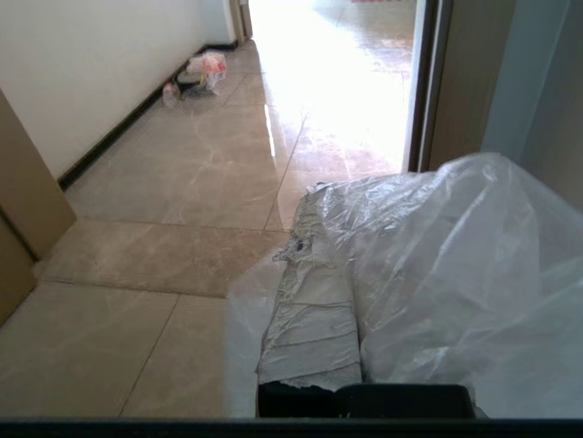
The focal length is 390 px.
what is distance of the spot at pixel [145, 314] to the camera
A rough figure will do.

95 centimeters

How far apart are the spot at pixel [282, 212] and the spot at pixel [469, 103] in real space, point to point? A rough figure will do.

72 centimeters

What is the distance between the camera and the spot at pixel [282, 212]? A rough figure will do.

120 centimeters

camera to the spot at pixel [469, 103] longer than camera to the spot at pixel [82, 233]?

No

